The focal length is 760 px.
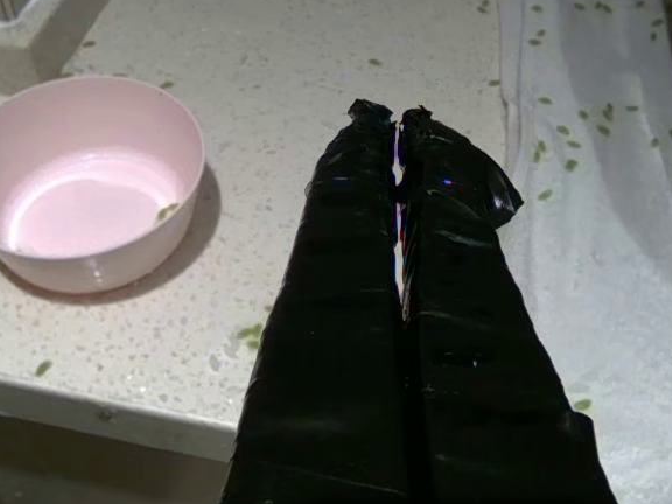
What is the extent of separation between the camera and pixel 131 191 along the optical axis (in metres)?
0.409

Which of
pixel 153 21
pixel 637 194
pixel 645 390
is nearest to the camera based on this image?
pixel 645 390

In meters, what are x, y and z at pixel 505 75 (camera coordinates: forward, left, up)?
(0.485, -0.108, 0.114)

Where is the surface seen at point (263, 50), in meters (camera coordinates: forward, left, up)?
(0.490, 0.048, 0.132)

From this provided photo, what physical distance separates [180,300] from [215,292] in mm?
18

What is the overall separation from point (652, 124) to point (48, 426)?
1.244ft

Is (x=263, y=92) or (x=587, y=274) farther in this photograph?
(x=263, y=92)

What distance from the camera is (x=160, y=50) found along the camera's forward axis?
18.98 inches

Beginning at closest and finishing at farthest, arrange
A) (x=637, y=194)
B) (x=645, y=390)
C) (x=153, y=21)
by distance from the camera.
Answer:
(x=645, y=390) → (x=637, y=194) → (x=153, y=21)

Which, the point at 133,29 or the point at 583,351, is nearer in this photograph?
the point at 583,351

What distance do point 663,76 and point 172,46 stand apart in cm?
31.7

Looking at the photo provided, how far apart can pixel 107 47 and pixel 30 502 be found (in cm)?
28.9

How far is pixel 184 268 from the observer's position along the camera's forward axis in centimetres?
38.8

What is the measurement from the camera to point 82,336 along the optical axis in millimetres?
366

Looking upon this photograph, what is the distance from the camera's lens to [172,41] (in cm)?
49.0

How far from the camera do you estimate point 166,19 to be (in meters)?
0.504

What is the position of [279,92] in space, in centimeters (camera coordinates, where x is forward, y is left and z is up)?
(46.6, 3.5, 9.9)

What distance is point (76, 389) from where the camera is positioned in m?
0.352

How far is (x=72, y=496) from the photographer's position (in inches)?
18.02

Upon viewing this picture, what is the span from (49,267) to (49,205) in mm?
69

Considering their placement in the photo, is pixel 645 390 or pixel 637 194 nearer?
pixel 645 390

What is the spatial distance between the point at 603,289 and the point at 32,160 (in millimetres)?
301

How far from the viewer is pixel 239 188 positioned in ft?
1.371
